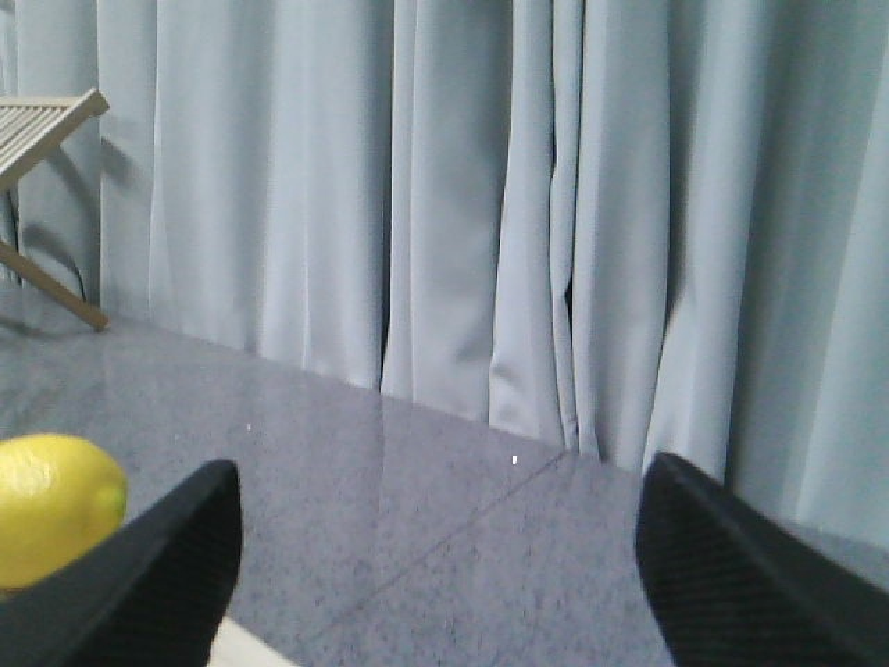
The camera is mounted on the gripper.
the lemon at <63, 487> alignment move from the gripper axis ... 16.3 centimeters left, 9.8 centimeters down
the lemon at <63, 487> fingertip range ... 24.3 centimeters
